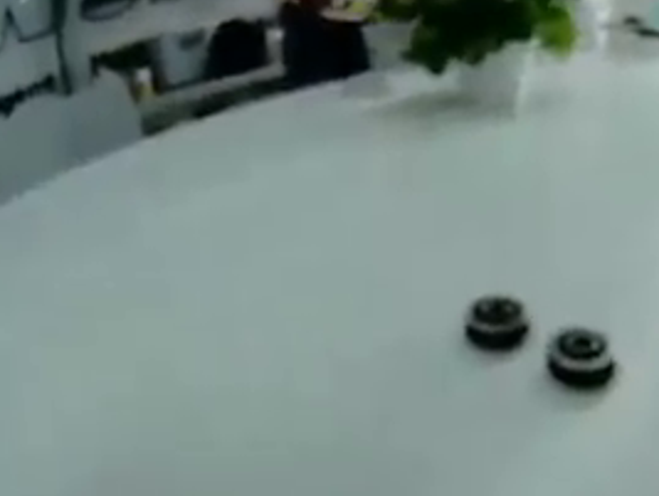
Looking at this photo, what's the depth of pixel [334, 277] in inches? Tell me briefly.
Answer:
Close to 17.7 inches.
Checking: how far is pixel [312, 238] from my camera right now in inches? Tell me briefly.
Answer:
About 20.8 inches.
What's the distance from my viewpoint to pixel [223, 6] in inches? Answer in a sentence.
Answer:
The depth is 106.3 inches.
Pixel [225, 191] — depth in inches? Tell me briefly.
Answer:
27.8 inches, roughly.
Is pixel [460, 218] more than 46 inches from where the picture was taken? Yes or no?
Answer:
no
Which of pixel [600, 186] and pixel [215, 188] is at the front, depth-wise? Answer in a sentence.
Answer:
Pixel [600, 186] is closest.
